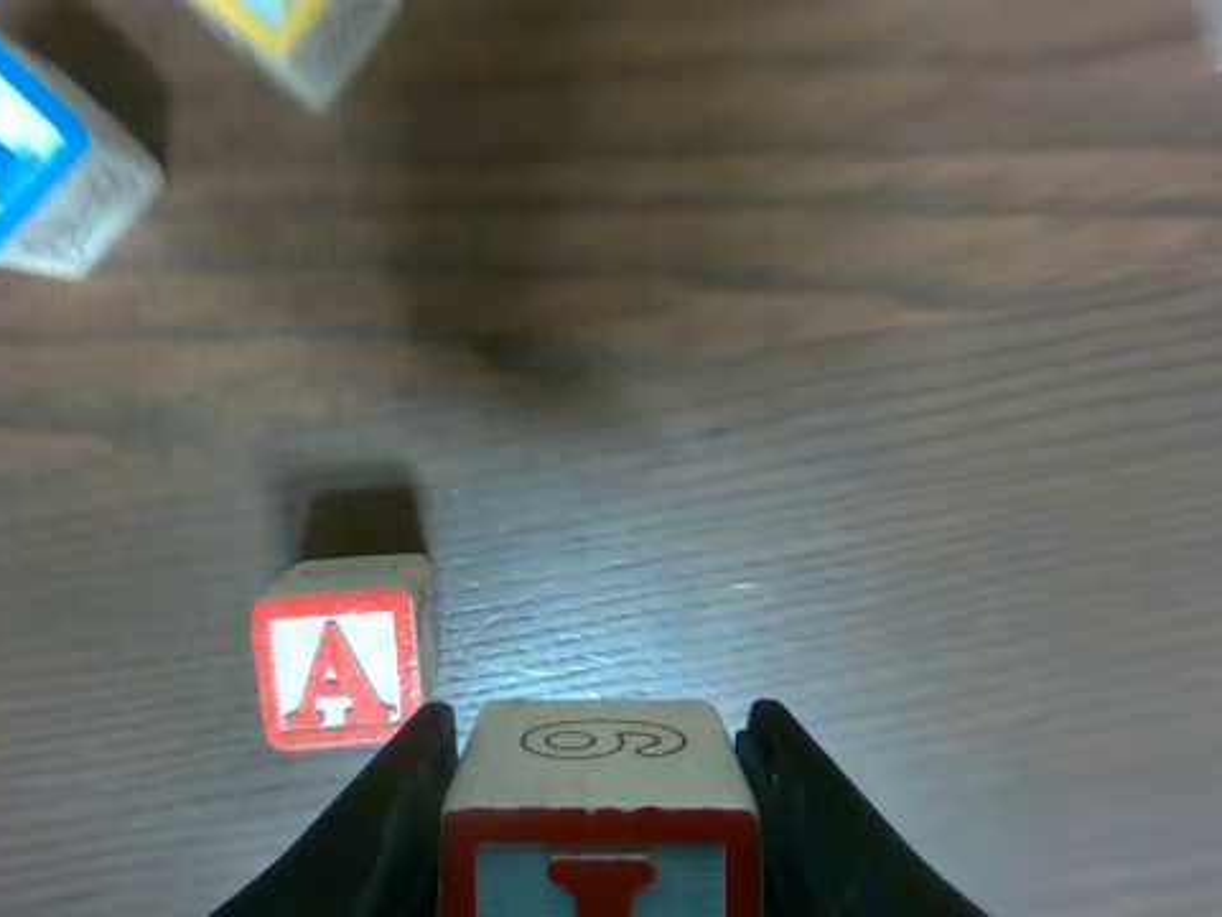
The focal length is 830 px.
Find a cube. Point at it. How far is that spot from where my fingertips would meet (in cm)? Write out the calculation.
Where the fingertips would meet: at (578, 751), depth: about 9.5 cm
Cube: at (344, 635), depth: about 15.3 cm
Ahead = object depth - fingertip depth = 15.3 - 9.5 = 5.8 cm
Right of the fingertips: about -4.4 cm
Down from the fingertips: about -0.1 cm
Total distance = sqrt(ahead^2 + right^2 + down^2) = sqrt(5.8^2 + (-4.4)^2 + (-0.1)^2) = 7.3 cm
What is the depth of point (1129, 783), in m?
0.202
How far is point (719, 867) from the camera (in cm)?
7.4
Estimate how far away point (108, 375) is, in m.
0.173
